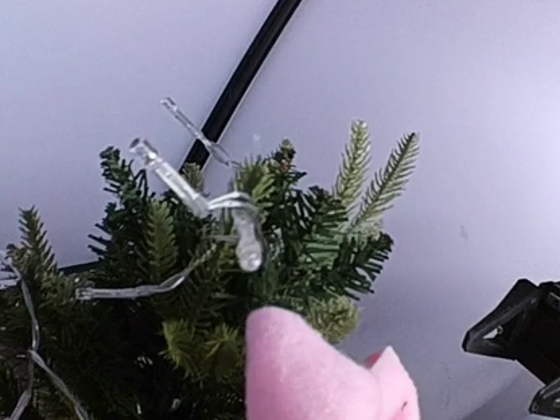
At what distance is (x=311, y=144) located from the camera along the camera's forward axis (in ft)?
2.780

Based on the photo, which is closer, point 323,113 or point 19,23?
point 19,23

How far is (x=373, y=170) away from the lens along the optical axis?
80.5 cm

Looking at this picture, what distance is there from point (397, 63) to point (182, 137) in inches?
16.51

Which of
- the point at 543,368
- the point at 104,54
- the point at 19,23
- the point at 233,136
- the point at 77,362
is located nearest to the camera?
the point at 77,362

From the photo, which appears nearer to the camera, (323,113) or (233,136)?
(323,113)

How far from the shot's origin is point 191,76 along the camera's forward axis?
0.771 meters

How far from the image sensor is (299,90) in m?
0.854

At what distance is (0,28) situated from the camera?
1.370ft

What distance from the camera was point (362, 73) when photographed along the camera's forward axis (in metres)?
0.808

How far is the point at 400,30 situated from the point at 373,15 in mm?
59

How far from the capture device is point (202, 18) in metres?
0.696

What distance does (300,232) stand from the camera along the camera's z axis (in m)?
0.192

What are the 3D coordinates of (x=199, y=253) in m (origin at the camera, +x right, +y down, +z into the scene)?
(-0.030, 0.016, 0.173)

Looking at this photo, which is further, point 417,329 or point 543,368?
point 417,329

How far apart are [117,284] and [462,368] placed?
733 millimetres

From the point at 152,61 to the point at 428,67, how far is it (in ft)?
1.522

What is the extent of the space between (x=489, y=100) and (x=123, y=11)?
0.593 m

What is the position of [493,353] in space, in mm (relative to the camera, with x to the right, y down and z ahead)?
(164, 109, 318)

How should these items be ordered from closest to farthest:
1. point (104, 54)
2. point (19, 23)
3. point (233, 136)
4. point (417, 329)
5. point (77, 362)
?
point (77, 362), point (19, 23), point (104, 54), point (417, 329), point (233, 136)

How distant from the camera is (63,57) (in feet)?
1.700

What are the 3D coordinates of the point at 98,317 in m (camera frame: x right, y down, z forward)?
(-0.078, 0.045, 0.184)

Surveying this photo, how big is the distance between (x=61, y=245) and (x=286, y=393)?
2.428 ft
